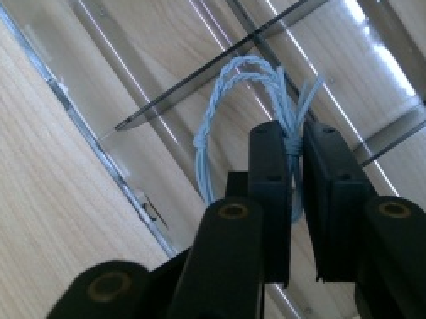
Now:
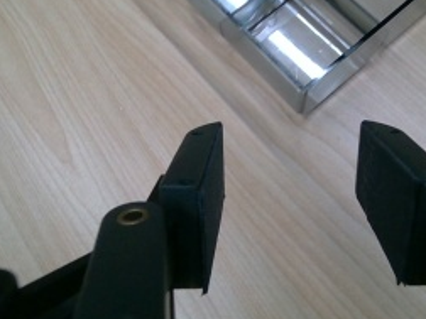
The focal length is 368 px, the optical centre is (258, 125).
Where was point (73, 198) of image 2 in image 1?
out of view
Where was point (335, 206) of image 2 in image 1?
out of view
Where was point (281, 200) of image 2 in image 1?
out of view
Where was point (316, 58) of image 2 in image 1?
hidden
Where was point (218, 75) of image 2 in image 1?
hidden
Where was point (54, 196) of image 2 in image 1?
out of view
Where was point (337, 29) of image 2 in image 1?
hidden
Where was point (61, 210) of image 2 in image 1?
out of view
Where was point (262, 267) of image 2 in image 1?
out of view
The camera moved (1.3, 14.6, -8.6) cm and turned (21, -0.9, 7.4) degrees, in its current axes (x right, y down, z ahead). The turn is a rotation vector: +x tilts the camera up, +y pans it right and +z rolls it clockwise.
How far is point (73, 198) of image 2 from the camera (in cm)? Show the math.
Match in image 1: out of view, so can't triangulate
Depth ≈ 18.8 cm
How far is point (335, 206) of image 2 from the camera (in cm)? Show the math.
Match in image 1: out of view, so can't triangulate
Depth ≈ 18.4 cm
